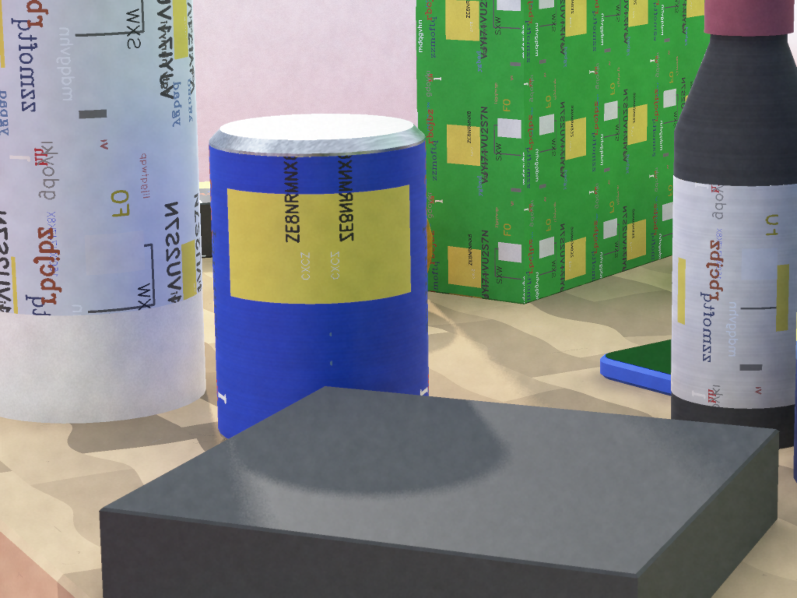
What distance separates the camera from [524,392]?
32.45 inches

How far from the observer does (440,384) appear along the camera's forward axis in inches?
33.02

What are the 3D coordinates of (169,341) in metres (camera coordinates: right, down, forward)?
(-0.084, 0.016, 0.801)

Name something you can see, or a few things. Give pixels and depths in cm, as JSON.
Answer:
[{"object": "box", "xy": [447, 505], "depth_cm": 59.1}]

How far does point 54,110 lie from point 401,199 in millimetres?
133

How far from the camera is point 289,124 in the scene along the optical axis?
751mm

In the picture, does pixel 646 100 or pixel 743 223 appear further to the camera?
pixel 646 100

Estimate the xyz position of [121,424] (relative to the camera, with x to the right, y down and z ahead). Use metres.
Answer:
(-0.100, 0.045, 0.788)

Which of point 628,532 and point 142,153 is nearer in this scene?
point 628,532

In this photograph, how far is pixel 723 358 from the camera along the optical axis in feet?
2.421

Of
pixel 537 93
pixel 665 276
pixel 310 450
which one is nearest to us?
pixel 310 450

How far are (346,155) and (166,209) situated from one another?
10.6 centimetres

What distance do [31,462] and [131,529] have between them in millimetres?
160

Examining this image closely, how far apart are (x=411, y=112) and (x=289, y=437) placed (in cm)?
437.2

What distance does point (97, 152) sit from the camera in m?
0.772

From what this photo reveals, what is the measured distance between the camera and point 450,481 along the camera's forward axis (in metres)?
0.612

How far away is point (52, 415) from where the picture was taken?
79.1 cm

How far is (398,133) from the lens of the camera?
2.384 feet
